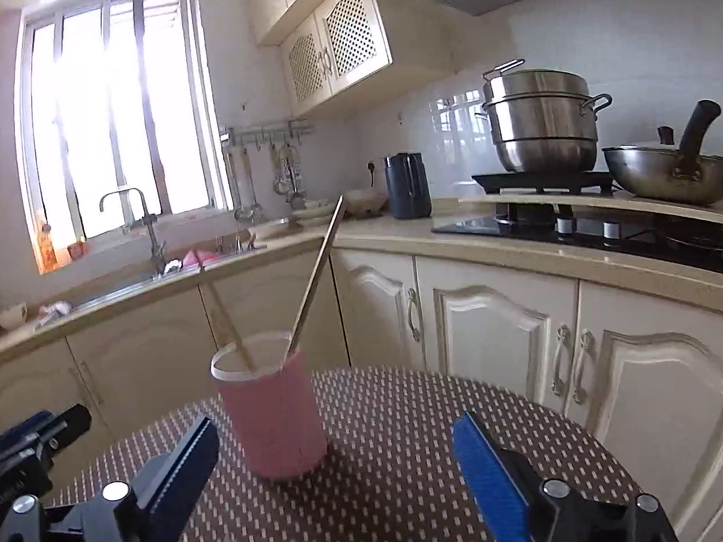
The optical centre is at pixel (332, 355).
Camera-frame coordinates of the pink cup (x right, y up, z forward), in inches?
(-2.0, -2.6, 10.8)
